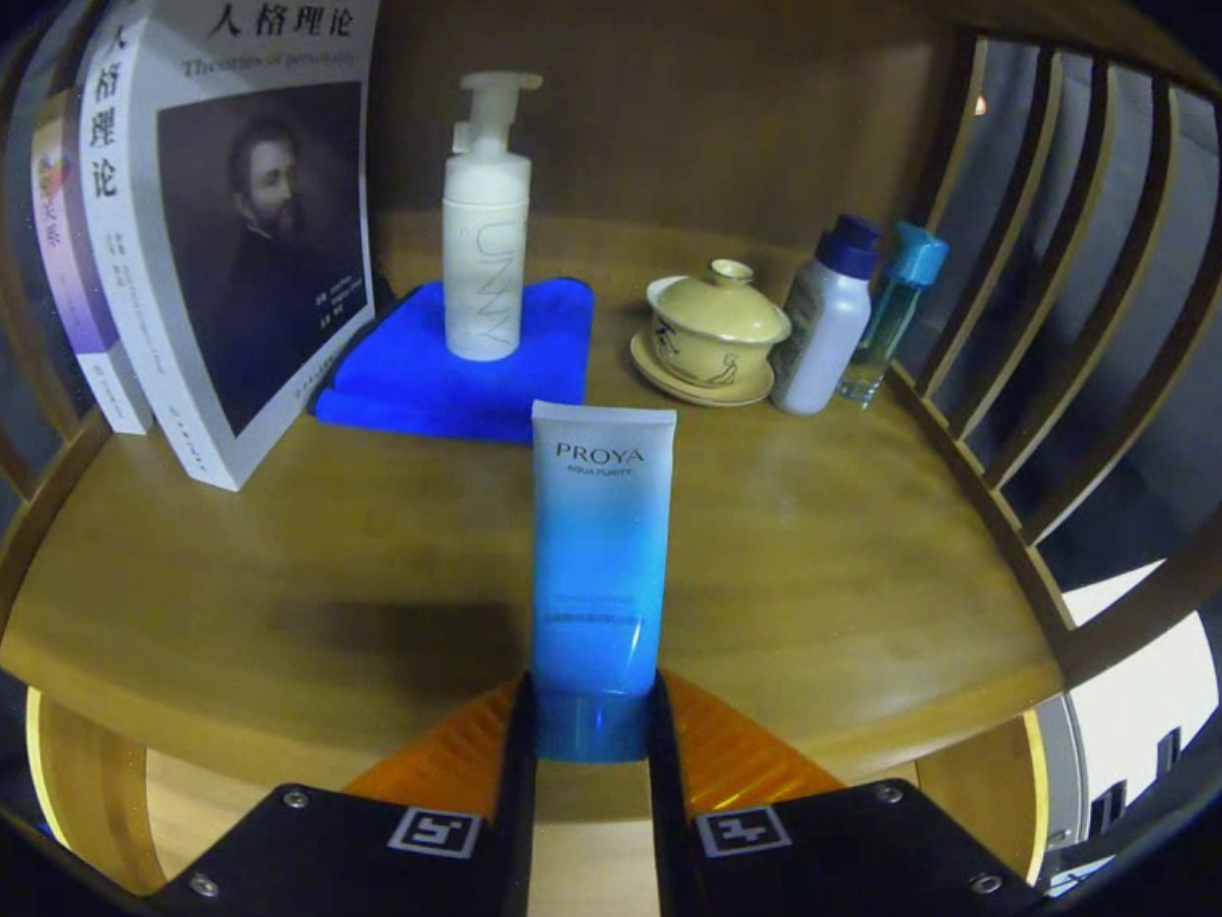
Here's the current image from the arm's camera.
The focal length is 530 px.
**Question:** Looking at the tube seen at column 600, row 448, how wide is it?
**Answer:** approximately 31 mm

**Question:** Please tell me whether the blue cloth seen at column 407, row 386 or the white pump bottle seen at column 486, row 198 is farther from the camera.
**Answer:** the blue cloth

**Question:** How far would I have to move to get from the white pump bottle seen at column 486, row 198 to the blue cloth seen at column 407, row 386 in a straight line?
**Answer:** approximately 113 mm

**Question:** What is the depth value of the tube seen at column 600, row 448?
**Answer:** approximately 120 mm

